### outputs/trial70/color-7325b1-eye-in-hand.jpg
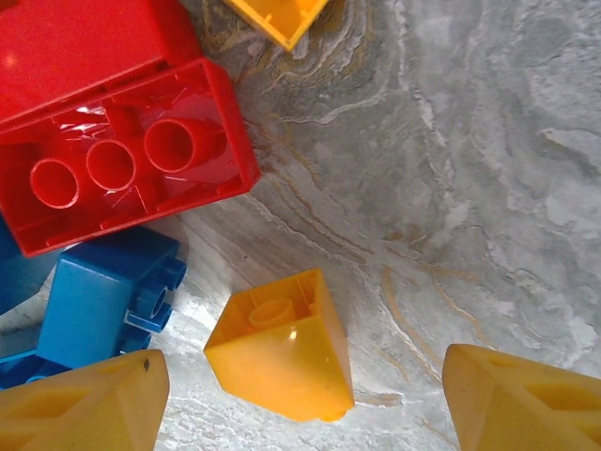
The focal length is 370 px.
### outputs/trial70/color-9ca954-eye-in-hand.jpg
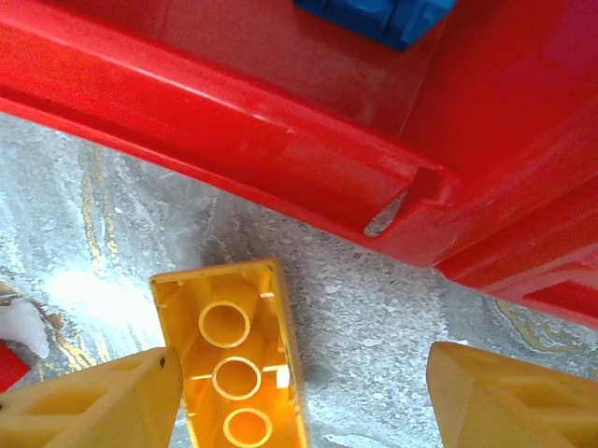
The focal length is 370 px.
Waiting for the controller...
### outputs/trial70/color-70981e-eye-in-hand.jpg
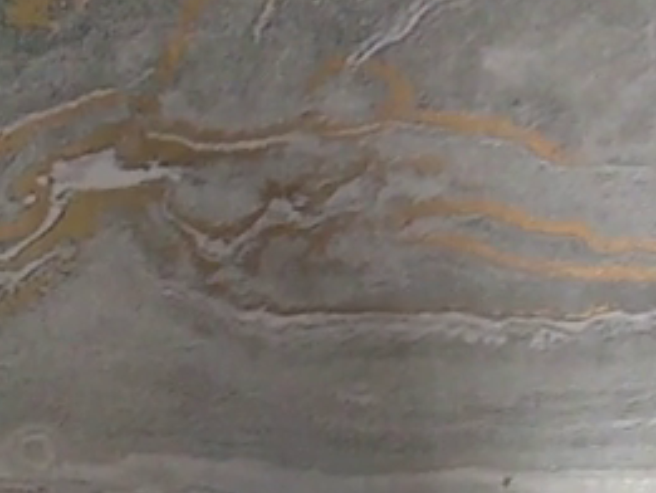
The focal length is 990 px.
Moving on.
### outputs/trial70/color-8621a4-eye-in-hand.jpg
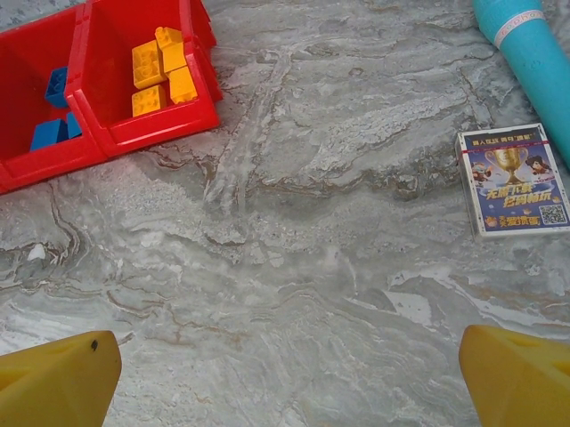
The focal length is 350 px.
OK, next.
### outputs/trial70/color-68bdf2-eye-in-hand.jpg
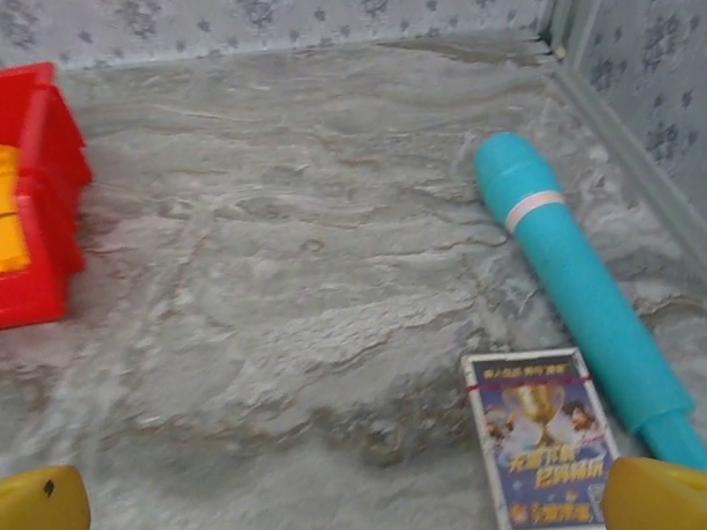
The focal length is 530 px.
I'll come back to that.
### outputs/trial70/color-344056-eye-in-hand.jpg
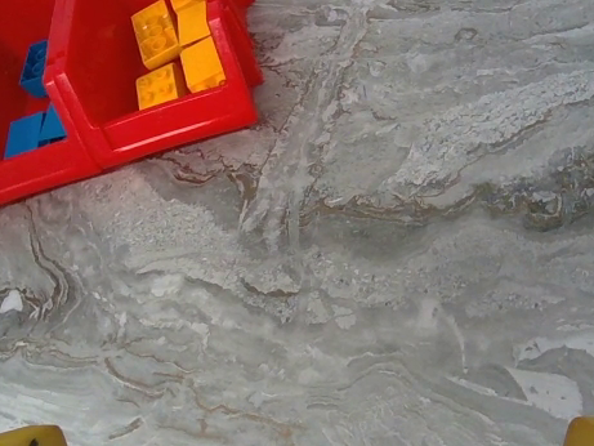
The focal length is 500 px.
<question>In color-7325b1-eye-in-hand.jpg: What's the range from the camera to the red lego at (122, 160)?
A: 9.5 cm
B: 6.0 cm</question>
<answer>A</answer>
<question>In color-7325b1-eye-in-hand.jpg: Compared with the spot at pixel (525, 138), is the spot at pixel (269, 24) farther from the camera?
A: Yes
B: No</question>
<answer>B</answer>
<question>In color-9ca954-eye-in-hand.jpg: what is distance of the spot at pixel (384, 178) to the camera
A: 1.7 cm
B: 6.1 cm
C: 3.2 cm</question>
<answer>B</answer>
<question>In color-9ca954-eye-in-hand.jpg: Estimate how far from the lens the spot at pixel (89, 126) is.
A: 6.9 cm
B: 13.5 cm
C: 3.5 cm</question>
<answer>A</answer>
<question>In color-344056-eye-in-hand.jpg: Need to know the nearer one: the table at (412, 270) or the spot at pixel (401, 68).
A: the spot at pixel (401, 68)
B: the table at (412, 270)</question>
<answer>B</answer>
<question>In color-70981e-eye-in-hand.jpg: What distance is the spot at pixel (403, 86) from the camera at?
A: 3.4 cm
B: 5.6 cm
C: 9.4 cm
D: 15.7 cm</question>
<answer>C</answer>
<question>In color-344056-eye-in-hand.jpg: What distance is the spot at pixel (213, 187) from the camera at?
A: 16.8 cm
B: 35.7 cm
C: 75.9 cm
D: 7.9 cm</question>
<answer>B</answer>
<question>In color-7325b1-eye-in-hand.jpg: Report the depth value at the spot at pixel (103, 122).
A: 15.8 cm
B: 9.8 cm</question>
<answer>B</answer>
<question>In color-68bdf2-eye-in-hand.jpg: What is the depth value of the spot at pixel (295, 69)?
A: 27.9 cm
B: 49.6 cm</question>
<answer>B</answer>
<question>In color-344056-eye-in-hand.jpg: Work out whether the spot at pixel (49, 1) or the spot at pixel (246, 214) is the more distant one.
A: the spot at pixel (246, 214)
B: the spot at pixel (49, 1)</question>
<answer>B</answer>
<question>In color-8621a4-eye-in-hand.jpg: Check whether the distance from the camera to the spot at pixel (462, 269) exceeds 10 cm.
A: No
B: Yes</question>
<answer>B</answer>
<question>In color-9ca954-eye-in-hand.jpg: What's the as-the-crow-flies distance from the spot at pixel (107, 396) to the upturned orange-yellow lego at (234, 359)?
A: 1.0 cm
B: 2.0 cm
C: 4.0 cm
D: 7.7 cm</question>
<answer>C</answer>
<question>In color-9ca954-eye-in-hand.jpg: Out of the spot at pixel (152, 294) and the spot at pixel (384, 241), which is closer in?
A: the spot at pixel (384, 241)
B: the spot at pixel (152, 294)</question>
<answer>A</answer>
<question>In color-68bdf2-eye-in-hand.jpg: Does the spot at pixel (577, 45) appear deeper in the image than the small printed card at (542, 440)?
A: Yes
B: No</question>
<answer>A</answer>
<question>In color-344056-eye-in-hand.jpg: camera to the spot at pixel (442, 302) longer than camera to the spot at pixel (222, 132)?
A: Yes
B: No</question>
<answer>B</answer>
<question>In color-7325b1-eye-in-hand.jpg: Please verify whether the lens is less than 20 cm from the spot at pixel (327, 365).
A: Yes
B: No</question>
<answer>A</answer>
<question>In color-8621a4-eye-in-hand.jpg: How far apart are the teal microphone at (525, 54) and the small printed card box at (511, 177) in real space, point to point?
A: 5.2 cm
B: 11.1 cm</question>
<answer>B</answer>
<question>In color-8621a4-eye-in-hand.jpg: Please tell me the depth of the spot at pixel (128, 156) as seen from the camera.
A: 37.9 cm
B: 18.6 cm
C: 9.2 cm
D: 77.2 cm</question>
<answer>A</answer>
